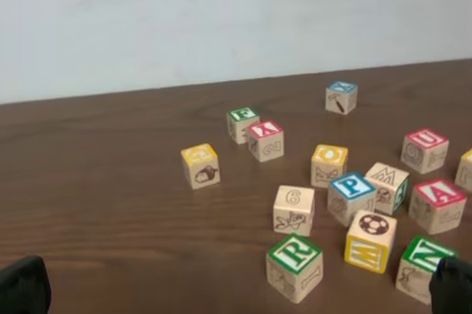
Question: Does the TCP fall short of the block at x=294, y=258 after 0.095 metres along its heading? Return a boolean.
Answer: true

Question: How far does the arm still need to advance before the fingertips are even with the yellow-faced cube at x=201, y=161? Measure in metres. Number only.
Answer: 0.265

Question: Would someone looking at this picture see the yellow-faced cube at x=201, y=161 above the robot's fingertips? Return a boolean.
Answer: true

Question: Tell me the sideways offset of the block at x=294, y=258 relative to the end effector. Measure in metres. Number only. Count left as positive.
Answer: -0.041

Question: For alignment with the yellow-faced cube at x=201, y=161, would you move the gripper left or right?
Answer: left

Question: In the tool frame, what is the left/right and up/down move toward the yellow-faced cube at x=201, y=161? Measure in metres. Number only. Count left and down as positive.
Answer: [0.033, 0.114]

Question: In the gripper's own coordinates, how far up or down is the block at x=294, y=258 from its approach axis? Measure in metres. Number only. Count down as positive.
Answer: 0.121

